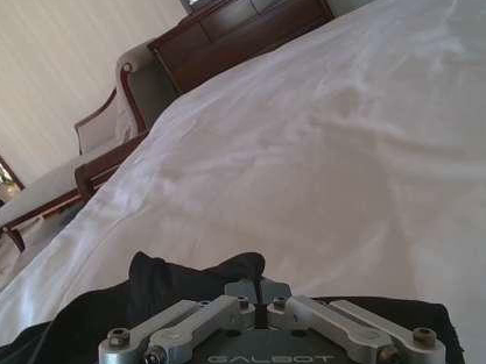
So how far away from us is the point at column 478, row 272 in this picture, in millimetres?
approximately 291 millimetres

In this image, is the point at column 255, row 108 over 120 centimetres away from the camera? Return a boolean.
false

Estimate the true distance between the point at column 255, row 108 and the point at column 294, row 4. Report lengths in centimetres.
approximately 216.8 centimetres

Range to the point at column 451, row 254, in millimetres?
approximately 318 millimetres

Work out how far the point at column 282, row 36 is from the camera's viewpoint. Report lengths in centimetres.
approximately 290.9 centimetres

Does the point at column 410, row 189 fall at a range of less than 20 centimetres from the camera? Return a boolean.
false

